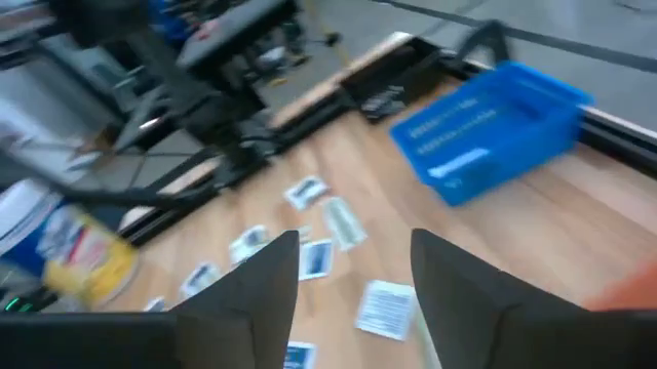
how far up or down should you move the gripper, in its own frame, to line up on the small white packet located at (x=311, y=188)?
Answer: down: 11.5 centimeters
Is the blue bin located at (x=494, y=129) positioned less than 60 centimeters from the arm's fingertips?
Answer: yes
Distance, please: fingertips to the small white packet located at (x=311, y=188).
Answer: around 37.0 centimeters
